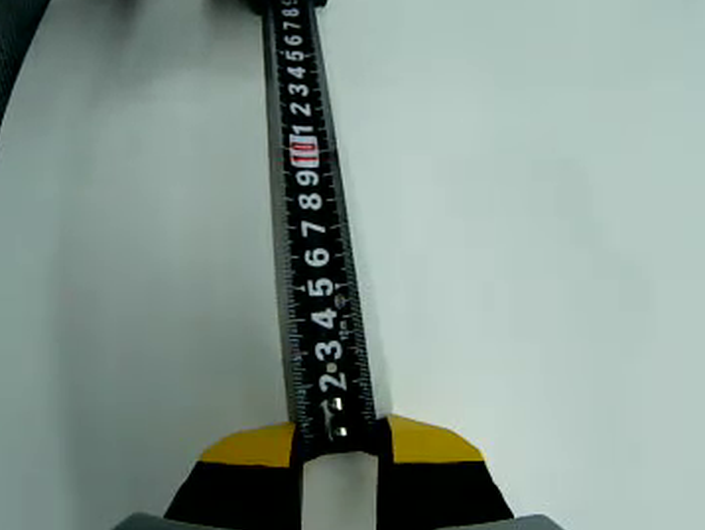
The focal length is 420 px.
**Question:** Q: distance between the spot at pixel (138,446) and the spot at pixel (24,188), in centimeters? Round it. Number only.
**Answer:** 13

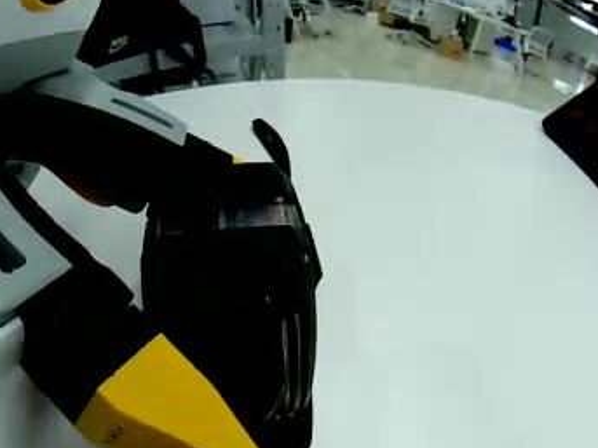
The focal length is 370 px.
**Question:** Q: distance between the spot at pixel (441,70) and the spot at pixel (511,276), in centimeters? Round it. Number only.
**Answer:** 324

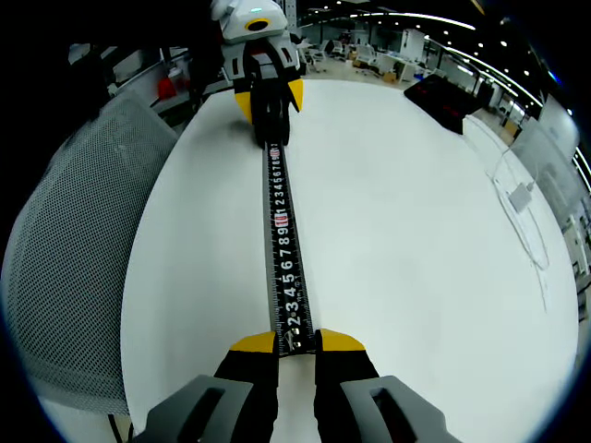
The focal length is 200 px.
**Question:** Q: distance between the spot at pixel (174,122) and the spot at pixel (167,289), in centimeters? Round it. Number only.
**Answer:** 164

